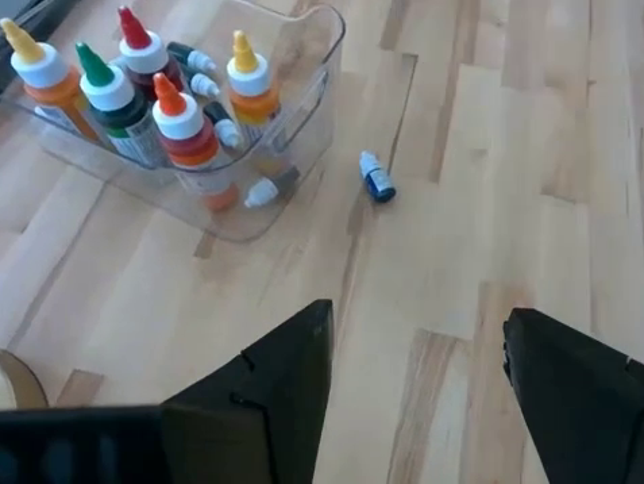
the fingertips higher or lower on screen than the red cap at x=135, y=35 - Lower
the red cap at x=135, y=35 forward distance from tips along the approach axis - 0.231 m
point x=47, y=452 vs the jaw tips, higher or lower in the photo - Lower
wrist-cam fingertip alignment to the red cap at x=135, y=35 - Left 0.182 m, then up 0.089 m
